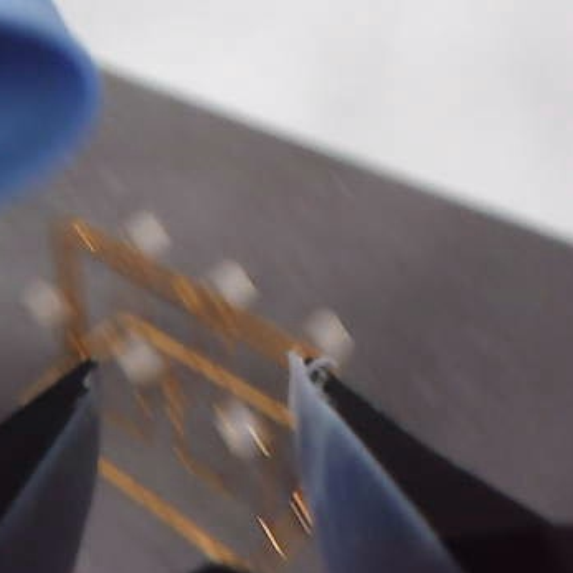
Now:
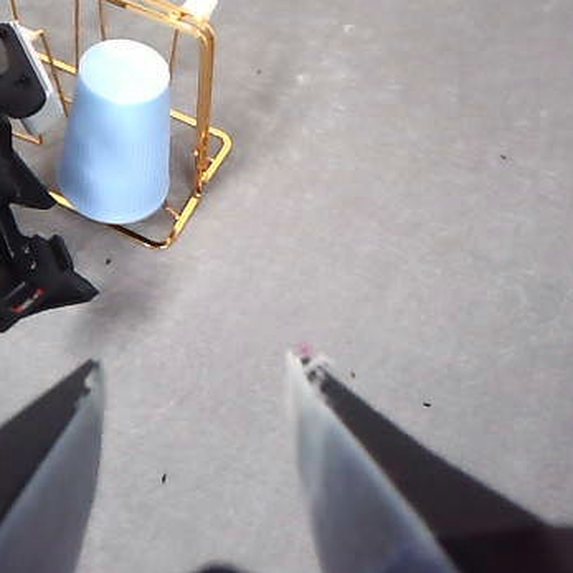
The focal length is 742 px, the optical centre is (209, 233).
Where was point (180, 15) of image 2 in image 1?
hidden
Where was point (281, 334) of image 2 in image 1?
out of view
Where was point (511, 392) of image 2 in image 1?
out of view
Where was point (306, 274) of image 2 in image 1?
out of view
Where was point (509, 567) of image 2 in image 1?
on the gripper
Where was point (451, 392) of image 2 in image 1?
out of view
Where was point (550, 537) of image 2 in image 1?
on the gripper
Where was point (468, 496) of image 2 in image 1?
on the gripper
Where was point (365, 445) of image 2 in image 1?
on the gripper
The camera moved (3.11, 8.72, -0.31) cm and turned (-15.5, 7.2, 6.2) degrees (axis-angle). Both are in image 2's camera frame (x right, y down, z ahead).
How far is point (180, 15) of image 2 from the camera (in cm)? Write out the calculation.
Same point in image 1: hidden, so can't triangulate
Estimated depth: about 45.3 cm
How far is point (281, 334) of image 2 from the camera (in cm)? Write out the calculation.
Same point in image 1: out of view, so can't triangulate
Estimated depth: about 53.2 cm
